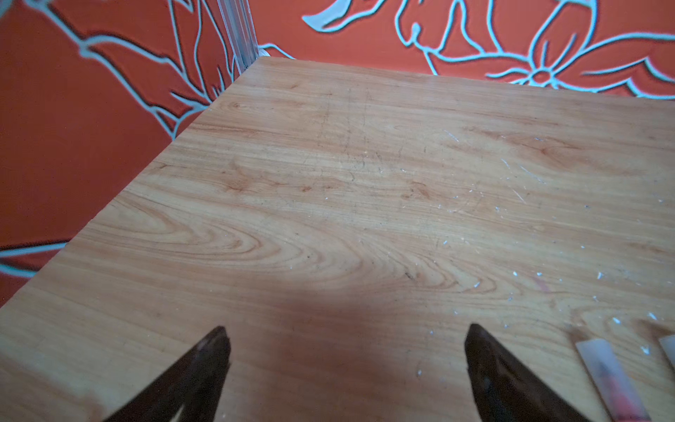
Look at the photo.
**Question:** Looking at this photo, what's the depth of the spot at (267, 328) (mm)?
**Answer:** 160mm

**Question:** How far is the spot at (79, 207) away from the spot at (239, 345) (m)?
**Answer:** 0.237m

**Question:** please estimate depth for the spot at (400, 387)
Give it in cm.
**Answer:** 14.1cm

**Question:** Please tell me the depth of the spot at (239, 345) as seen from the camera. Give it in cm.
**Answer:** 15.4cm

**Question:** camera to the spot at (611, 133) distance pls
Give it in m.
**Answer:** 0.291m

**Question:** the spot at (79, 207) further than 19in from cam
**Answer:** no

